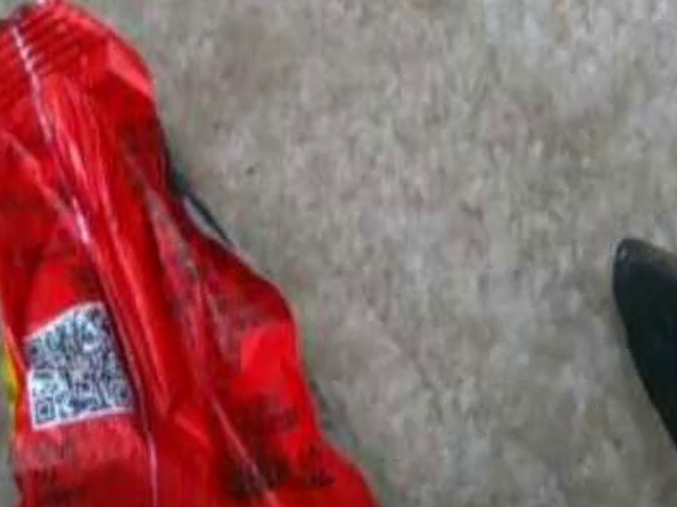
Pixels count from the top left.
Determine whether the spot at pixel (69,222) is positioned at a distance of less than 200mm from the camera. yes
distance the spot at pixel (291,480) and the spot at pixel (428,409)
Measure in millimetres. Somewhere around 25mm.
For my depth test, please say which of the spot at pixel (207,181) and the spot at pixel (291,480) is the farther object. The spot at pixel (207,181) is farther.
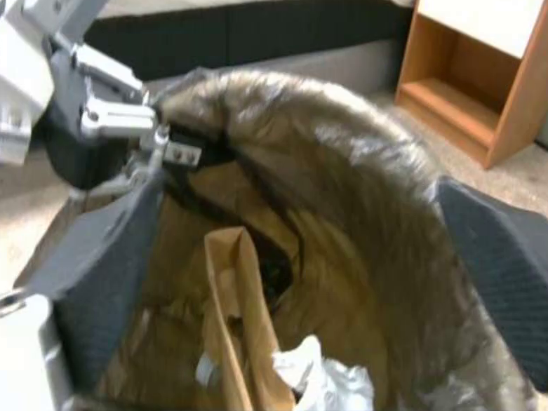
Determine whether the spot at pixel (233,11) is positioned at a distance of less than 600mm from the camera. no
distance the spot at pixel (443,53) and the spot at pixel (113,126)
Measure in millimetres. Somewhere around 1403mm.
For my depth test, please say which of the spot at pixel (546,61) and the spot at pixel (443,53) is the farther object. The spot at pixel (443,53) is farther.
